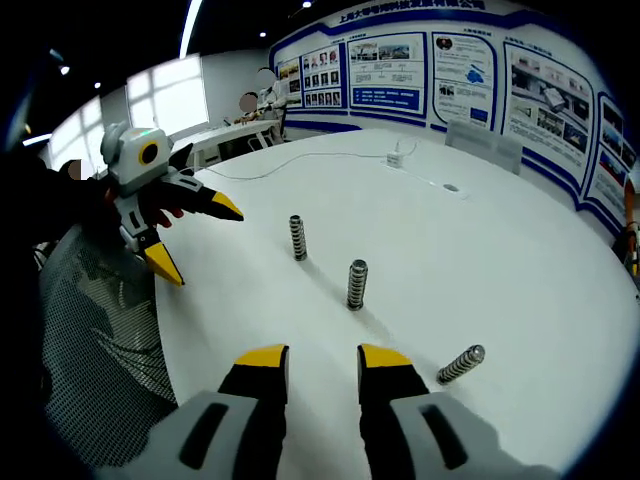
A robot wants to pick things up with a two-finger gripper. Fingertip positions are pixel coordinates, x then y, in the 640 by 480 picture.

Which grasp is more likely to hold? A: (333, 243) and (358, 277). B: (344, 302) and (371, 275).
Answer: B

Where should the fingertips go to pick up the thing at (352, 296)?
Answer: [[337, 285], [377, 289]]

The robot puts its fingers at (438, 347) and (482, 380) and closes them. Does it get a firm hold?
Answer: Yes

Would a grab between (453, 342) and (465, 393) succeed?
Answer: Yes

